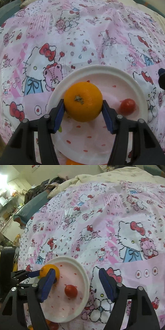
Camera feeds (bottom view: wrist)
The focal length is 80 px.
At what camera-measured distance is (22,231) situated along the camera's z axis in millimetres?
1947

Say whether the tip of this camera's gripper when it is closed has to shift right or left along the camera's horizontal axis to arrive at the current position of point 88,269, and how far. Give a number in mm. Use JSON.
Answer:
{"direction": "right", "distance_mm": 25}

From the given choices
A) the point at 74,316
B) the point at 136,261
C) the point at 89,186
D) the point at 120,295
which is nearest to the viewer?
the point at 120,295

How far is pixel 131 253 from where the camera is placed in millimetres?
164

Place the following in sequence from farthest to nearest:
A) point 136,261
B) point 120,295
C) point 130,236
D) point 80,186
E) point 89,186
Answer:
point 80,186
point 89,186
point 130,236
point 136,261
point 120,295

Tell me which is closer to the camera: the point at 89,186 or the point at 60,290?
the point at 60,290

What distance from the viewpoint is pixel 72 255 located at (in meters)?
0.239

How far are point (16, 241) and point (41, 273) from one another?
1.996 meters

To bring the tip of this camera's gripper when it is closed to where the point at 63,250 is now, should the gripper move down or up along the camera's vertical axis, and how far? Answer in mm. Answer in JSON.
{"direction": "up", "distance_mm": 30}

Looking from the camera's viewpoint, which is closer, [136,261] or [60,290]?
[136,261]

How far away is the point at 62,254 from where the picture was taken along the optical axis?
250 mm

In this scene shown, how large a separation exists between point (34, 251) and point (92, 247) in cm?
27.8

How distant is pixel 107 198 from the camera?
28.7 cm

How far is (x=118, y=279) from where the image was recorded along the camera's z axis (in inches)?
5.81

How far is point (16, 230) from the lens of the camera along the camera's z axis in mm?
1739

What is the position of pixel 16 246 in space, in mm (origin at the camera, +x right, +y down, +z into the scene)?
(-1743, -29, 1527)

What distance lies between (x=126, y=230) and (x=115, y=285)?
182mm

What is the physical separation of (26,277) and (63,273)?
0.380ft

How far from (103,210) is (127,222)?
10.2 cm

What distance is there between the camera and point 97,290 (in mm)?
152

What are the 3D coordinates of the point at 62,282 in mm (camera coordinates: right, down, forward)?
(-57, 104, 211)

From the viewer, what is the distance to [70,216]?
0.352m

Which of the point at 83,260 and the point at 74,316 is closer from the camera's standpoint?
the point at 74,316

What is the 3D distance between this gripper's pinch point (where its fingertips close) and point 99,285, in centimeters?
7.1

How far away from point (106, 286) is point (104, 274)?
0.055ft

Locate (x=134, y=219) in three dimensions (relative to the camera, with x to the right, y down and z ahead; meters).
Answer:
(0.170, -0.091, 0.202)

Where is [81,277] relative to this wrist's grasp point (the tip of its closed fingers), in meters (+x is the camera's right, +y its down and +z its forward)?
(0.007, 0.035, 0.057)
